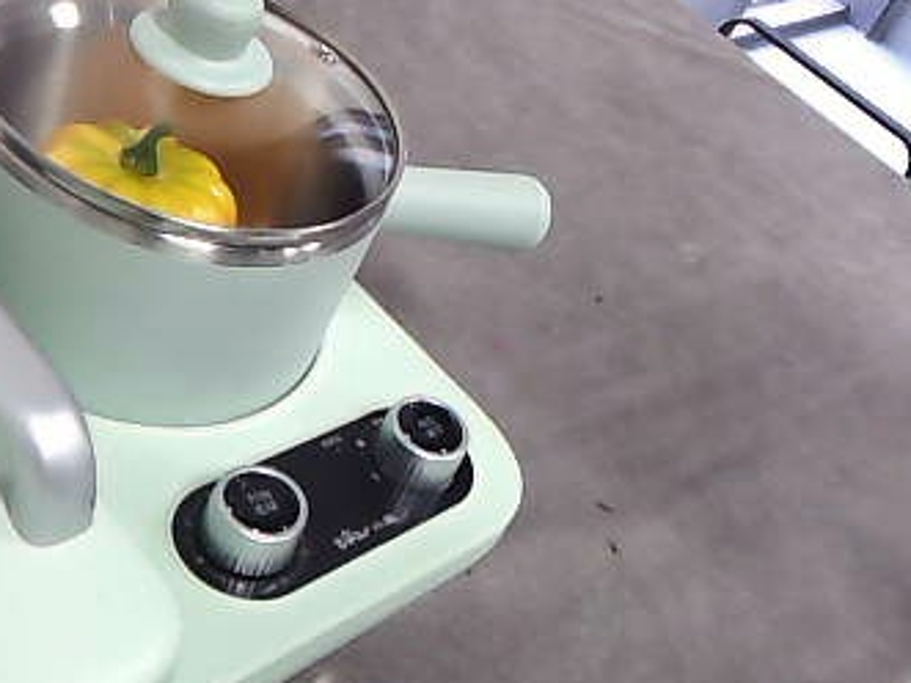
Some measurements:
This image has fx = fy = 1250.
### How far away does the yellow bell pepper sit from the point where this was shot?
44.6 cm

